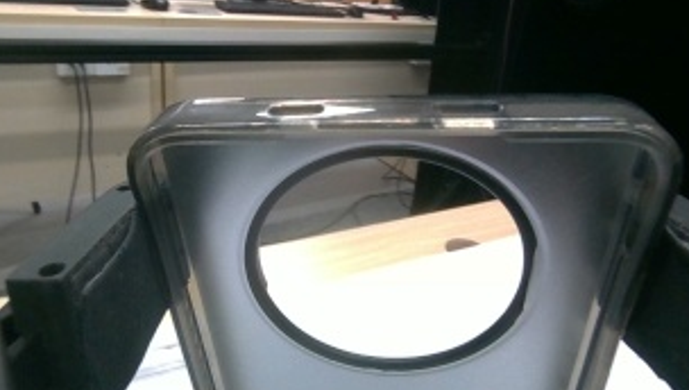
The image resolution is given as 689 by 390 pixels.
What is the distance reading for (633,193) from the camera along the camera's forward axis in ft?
0.234

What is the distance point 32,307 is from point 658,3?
155.0cm

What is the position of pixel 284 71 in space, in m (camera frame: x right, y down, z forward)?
(-0.195, -0.400, 1.568)

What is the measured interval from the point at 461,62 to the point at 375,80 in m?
0.415

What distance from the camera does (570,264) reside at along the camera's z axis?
77mm

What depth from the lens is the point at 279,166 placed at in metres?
0.073

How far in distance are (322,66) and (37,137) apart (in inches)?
34.30

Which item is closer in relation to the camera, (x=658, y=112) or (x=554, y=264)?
(x=554, y=264)

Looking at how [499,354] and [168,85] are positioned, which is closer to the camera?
[499,354]

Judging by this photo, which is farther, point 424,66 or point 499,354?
point 424,66

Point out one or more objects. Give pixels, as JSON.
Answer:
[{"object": "phone case", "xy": [397, 268]}]

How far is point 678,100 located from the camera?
1.251 metres

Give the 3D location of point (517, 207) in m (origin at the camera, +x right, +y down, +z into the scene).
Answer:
(0.026, 0.002, 0.075)

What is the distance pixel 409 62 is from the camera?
6.043 ft

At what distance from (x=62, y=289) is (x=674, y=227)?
0.281ft

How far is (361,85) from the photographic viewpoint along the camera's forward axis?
5.773 feet

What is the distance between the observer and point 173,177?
73mm

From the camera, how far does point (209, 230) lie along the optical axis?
0.077 m
